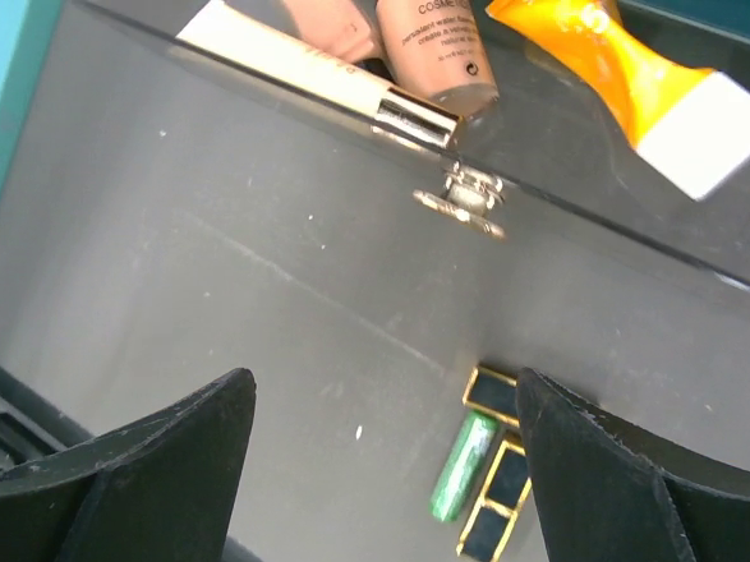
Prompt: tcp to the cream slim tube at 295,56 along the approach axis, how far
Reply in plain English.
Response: Looking down the gripper's axis, the fingertips are behind the cream slim tube at 295,56 by 119 millimetres.

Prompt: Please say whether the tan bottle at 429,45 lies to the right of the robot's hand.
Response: Yes

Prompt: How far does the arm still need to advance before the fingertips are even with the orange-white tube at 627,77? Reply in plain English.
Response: Looking down the gripper's axis, the fingertips are behind the orange-white tube at 627,77 by 90 millimetres.

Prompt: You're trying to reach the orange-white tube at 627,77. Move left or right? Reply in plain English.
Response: Aligning the TCP with the orange-white tube at 627,77 requires a shift to the right.

